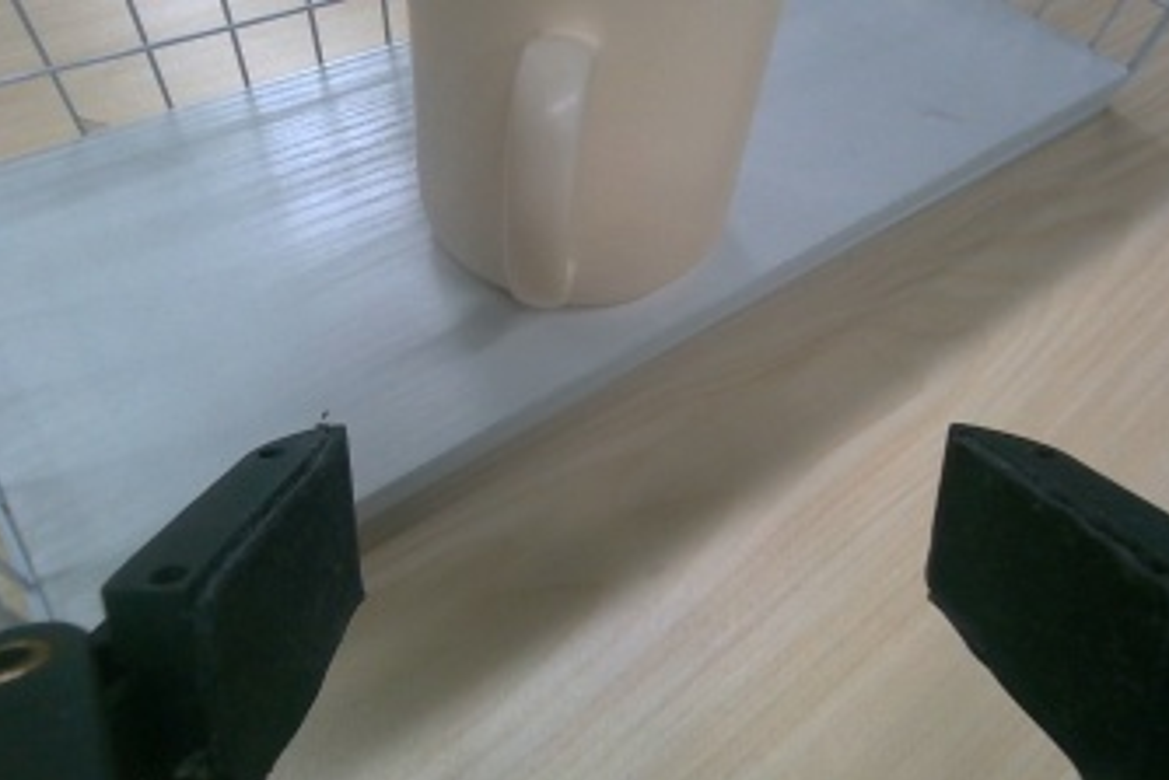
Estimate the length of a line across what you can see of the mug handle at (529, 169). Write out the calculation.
Actual size ≈ 1.3 cm
Edge pixels: (504, 167), (574, 173)
Size in pixels = sqrt((574 - 504)^2 + (173 - 167)^2) = 70 px
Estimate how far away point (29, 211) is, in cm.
20.5
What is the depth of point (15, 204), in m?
0.206
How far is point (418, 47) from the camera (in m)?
0.164
